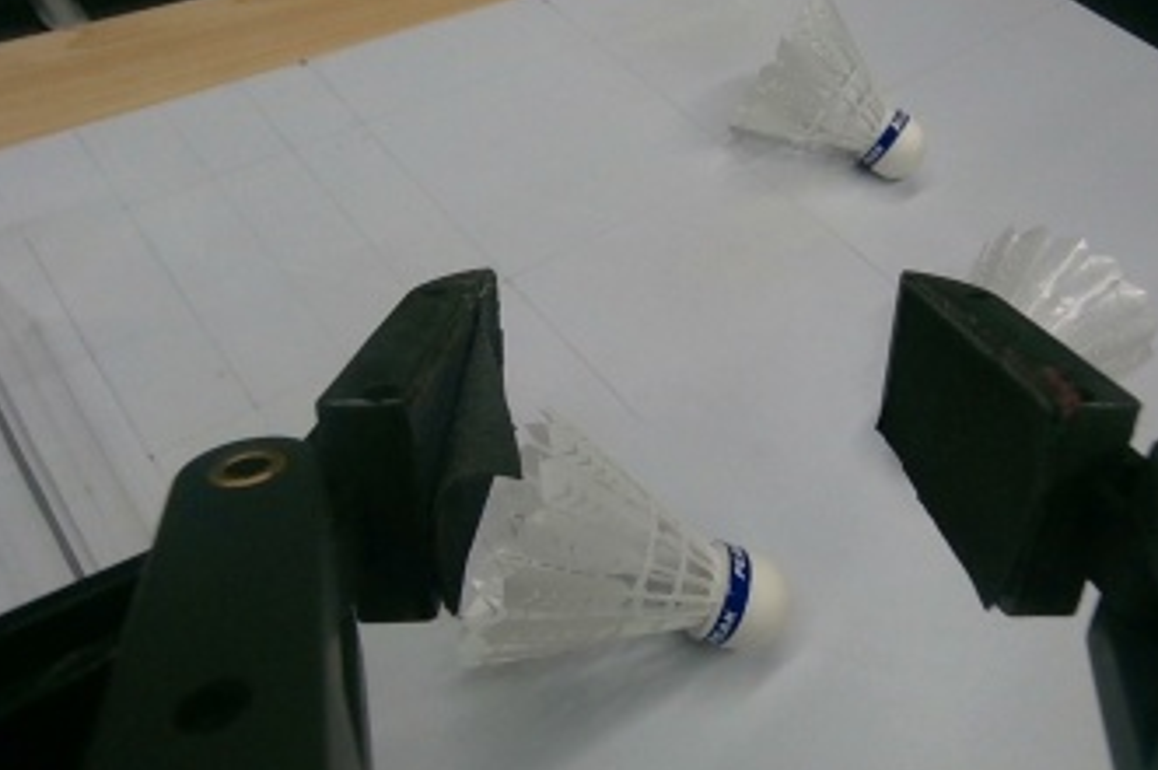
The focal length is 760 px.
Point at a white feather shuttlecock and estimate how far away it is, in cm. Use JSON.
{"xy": [1061, 281], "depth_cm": 23.3}
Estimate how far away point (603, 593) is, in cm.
16.8
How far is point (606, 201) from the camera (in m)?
0.299
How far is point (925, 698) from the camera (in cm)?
20.3
